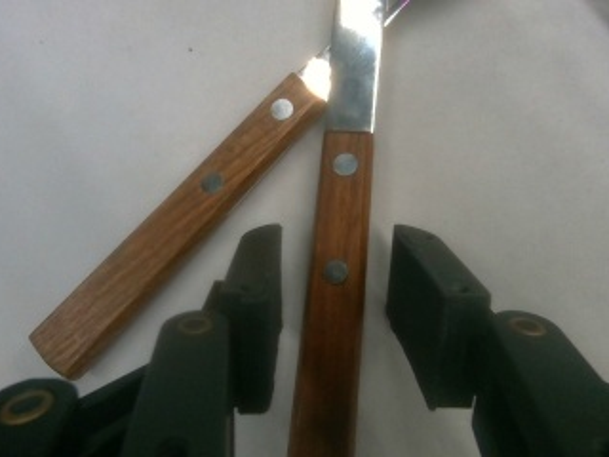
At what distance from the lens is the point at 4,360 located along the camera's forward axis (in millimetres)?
112

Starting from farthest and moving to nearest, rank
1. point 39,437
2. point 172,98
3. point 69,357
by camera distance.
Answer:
1. point 172,98
2. point 69,357
3. point 39,437

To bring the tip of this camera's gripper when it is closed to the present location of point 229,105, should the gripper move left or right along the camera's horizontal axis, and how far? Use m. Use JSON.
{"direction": "left", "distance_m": 0.029}

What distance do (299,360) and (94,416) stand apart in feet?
0.169

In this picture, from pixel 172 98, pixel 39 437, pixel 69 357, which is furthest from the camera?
pixel 172 98

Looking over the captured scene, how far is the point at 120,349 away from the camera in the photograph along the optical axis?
4.40 inches

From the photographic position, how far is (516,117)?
11.9 cm

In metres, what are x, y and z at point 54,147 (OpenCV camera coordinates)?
(-0.074, -0.024, 0.121)

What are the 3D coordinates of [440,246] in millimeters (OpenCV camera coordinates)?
(28, 4, 85)

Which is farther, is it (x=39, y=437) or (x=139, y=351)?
(x=139, y=351)

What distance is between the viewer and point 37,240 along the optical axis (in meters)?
0.117

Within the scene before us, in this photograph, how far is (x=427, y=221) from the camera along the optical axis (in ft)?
0.380

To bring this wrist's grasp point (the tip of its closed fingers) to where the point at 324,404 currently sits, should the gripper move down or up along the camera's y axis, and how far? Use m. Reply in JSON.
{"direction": "down", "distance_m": 0.035}

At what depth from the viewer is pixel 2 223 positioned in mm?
118

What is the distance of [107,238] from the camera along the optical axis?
116 millimetres

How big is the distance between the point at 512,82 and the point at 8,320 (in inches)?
6.27

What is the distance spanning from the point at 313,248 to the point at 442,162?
46mm

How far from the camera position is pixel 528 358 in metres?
0.060

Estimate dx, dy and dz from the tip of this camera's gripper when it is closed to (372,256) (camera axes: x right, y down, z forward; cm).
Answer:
(1.1, 0.1, 0.2)

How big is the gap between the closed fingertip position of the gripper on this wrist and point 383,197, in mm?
22

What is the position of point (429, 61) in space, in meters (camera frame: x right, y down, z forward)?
(0.037, -0.049, 0.122)

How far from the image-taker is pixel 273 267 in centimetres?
8.0

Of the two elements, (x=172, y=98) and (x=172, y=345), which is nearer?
(x=172, y=345)

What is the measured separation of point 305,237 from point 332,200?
0.62 inches

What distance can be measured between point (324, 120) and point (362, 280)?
4.4 centimetres

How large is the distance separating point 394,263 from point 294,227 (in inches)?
1.32

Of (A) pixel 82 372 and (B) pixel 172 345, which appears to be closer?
(B) pixel 172 345
